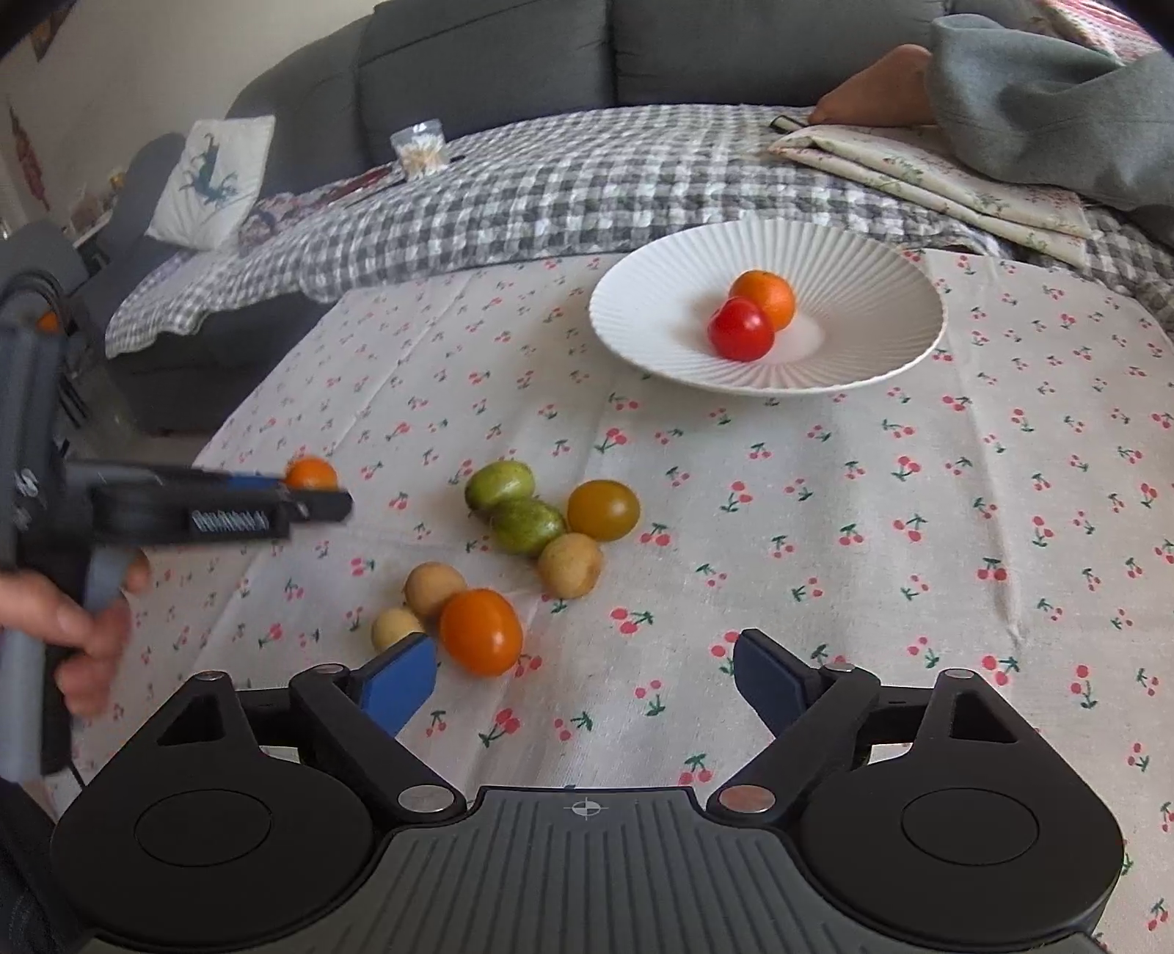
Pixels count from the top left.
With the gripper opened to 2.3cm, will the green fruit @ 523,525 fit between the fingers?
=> no
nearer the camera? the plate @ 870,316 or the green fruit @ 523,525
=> Closer: the green fruit
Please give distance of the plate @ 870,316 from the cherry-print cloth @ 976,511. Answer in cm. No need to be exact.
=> Around 14cm, point to point.
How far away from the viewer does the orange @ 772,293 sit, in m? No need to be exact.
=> Its depth is about 0.30m.
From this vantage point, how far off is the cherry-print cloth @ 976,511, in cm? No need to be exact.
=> I'd estimate 21cm.
